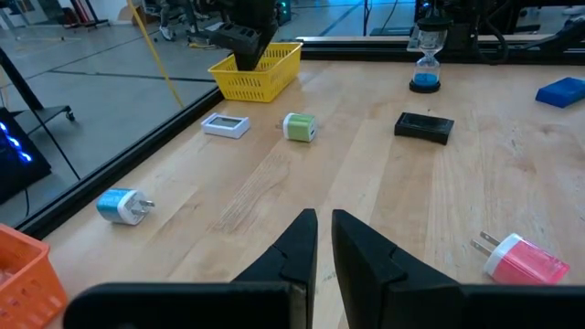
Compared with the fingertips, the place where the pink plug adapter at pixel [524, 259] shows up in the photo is lower.
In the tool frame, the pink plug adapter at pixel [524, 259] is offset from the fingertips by 137 millimeters to the right, 64 millimeters down and 61 millimeters forward.
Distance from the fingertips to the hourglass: 421 millimeters.
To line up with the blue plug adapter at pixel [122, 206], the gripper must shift left.
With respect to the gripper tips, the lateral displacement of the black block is 140 millimeters to the right.
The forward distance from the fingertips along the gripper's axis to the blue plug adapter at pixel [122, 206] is 152 millimeters.
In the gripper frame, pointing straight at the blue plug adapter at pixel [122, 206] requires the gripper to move down.
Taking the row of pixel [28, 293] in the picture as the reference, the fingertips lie above it.
